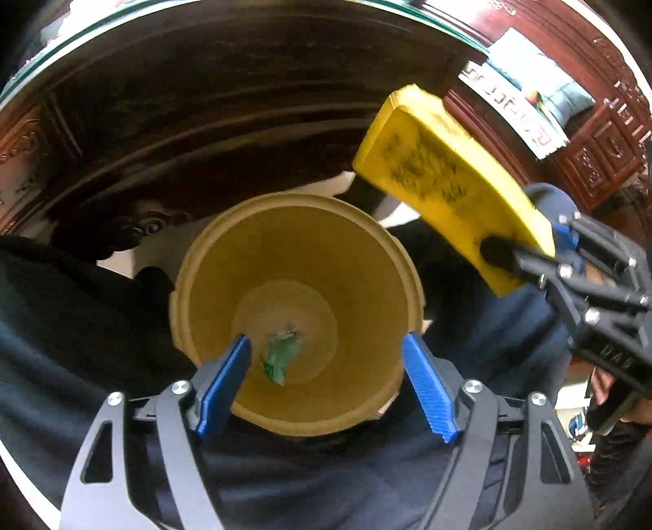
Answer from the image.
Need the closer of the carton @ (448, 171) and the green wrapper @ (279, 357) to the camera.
carton

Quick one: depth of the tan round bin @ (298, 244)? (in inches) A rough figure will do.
17

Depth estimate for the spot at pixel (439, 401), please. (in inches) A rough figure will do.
3

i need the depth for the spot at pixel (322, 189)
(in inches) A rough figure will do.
25

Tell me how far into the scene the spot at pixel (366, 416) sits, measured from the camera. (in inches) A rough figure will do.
9

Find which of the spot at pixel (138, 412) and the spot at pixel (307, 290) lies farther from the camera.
spot at pixel (307, 290)

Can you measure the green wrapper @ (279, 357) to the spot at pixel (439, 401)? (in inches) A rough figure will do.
17

